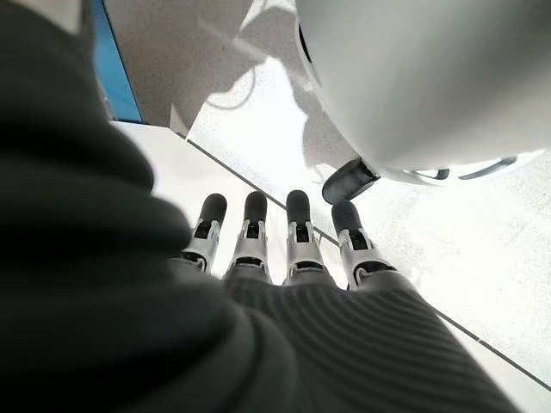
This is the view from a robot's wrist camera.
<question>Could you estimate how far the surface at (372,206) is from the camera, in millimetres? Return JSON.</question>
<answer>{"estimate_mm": 528}</answer>
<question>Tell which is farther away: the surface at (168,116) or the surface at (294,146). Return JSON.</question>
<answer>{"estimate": "surface at (168,116)"}</answer>
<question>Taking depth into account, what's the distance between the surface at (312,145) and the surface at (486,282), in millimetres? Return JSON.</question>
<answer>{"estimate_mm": 406}</answer>
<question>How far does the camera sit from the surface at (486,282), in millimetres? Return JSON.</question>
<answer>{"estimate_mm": 463}</answer>
